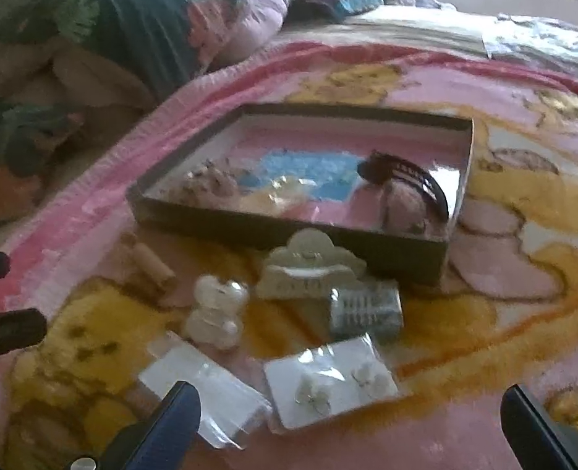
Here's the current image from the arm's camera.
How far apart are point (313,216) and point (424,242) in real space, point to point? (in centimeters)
It comes to 11.8cm.
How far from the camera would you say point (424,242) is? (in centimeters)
Estimated at 22.8cm.
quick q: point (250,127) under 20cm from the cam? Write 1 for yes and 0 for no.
0
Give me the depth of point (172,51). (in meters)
0.589m or so.
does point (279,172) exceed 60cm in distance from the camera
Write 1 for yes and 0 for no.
0
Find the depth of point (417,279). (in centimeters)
Its depth is about 24.9cm.
